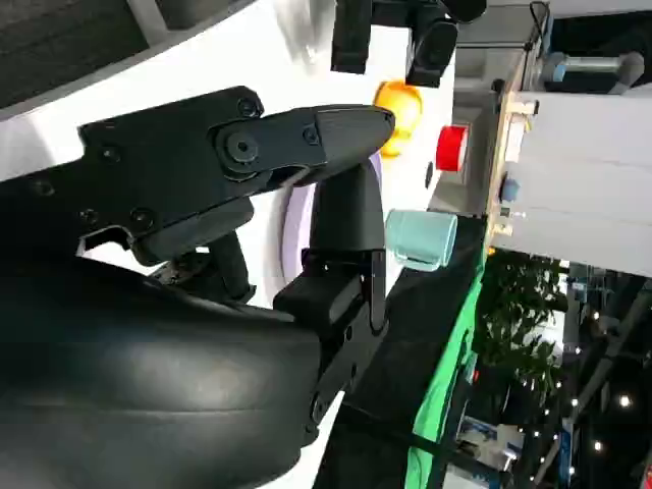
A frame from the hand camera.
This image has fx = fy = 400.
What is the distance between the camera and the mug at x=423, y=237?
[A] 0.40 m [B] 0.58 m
B
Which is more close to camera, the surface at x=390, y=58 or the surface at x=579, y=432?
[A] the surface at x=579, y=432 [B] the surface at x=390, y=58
B
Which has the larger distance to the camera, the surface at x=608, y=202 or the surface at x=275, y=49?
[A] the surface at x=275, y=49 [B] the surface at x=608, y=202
B
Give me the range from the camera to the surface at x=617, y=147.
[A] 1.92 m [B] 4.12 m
A
